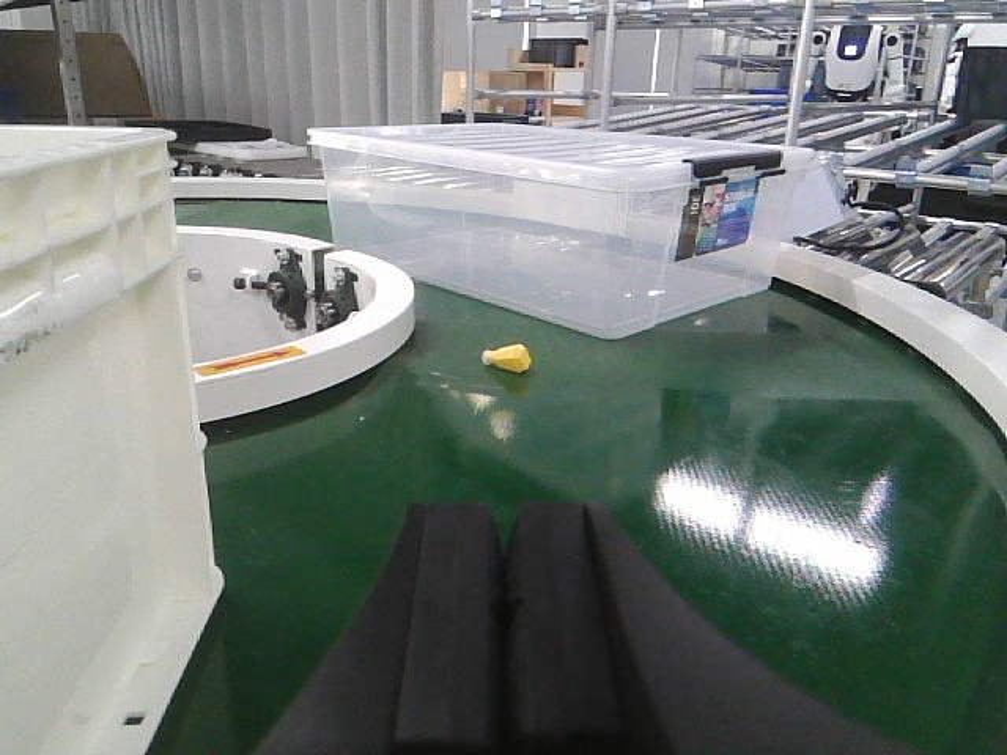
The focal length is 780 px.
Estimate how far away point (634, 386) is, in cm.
68.3
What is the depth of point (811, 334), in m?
0.821
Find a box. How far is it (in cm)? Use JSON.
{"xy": [603, 235], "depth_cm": 76.6}
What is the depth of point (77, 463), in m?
0.282
